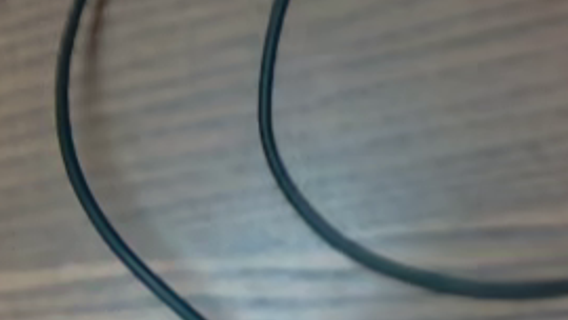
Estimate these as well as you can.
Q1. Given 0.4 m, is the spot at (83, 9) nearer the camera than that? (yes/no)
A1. yes

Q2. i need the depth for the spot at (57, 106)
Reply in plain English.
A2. It's about 0.227 m away.

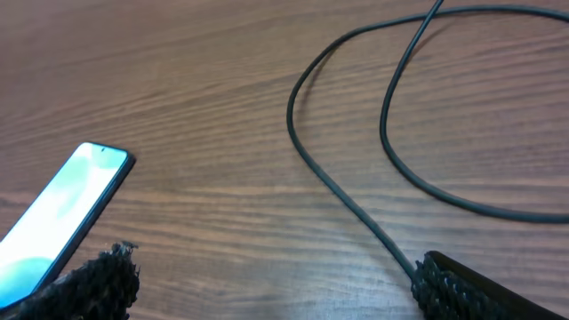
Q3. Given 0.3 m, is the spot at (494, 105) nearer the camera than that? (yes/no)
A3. yes

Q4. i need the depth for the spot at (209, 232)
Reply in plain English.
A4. It's about 0.203 m away.

